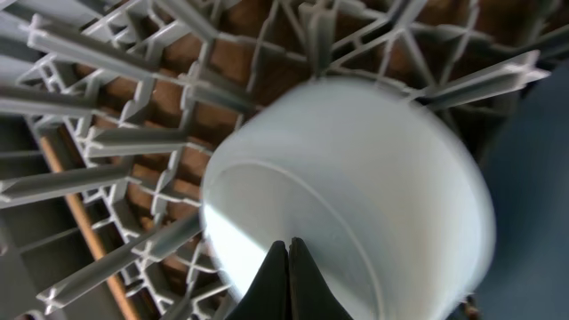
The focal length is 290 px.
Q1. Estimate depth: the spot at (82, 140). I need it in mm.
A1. 204 millimetres

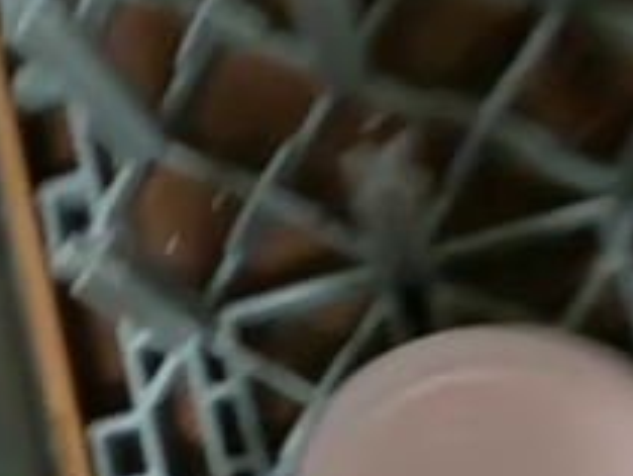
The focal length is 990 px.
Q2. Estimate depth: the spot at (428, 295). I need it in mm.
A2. 252 millimetres

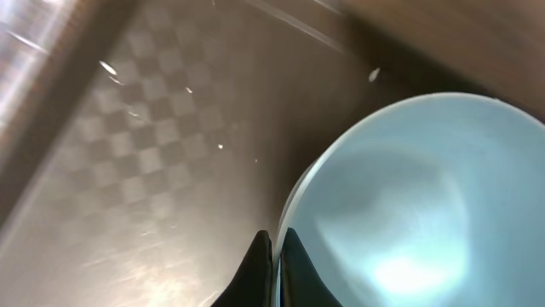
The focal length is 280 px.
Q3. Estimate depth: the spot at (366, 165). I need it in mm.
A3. 128 millimetres

